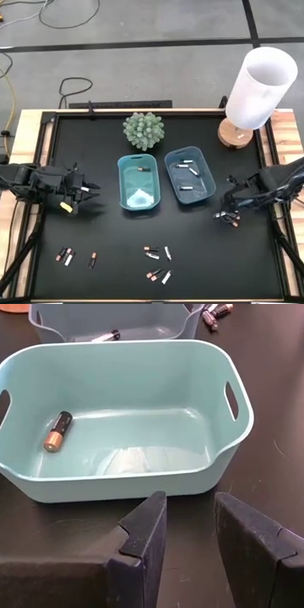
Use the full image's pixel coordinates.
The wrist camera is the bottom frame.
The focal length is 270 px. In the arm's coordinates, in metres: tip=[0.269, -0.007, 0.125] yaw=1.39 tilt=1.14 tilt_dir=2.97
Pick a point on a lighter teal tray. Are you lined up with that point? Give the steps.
Lighter teal tray: pixel (20, 464)
Spot straight below the gripper: (185, 603)
Offset right in the image ≈ -0.143 m
Offset up in the image ≈ 0.104 m
Image right, in the arm's axes = (cos(yaw), sin(yaw)) = (cos(1.39), sin(1.39)) = (0.180, 0.984)
Image up, in the arm's axes = (-sin(yaw), cos(yaw)) = (-0.984, 0.180)
Move = offset right · image right + offset up · image up = -0.143 · (0.180, 0.984) + 0.104 · (-0.984, 0.180) = (-0.128, -0.122) m
New position = tip + move = (0.269, -0.007) + (-0.128, -0.122) = (0.141, -0.129) m
Length of the move = √((-0.128)² + (-0.122)²) = 0.177 m
Lined up (within 0.02 m)? 0.177 ≥ 0.02, so no
